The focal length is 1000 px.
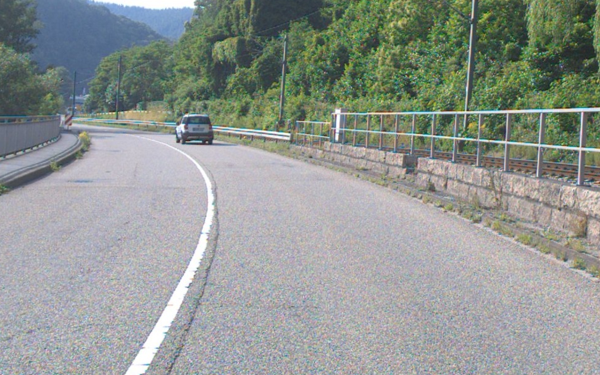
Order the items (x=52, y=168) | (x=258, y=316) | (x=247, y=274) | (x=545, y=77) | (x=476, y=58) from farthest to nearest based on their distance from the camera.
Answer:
(x=476, y=58) > (x=545, y=77) > (x=52, y=168) > (x=247, y=274) > (x=258, y=316)

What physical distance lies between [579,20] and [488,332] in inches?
1433

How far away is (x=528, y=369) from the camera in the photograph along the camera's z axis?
20.7 ft

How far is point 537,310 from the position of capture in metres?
8.38

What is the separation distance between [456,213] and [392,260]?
228 inches

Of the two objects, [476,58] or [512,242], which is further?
[476,58]

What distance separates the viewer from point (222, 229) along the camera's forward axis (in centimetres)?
1462

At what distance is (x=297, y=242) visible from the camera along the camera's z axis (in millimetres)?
13094

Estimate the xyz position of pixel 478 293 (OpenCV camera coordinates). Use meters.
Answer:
(1.64, 0.93, 9.15)

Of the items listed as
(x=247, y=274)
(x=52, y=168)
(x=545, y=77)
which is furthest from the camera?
(x=545, y=77)

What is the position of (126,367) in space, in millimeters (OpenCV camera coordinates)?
(-1088, 1077, 6443)

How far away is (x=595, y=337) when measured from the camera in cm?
718

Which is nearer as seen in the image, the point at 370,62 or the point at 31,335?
the point at 31,335

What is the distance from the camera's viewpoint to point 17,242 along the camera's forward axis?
515 inches

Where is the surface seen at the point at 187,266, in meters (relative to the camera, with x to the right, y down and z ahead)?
(-1.21, 0.81, 10.94)

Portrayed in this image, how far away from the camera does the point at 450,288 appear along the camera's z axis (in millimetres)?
9278

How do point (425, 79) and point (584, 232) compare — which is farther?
point (425, 79)

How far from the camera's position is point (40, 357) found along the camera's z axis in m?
6.76

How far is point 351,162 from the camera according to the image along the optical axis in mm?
32978

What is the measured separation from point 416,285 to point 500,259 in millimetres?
2080

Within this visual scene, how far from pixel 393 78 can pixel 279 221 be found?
4851cm

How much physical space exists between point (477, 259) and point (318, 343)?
4647mm

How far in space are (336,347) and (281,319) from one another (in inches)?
40.9
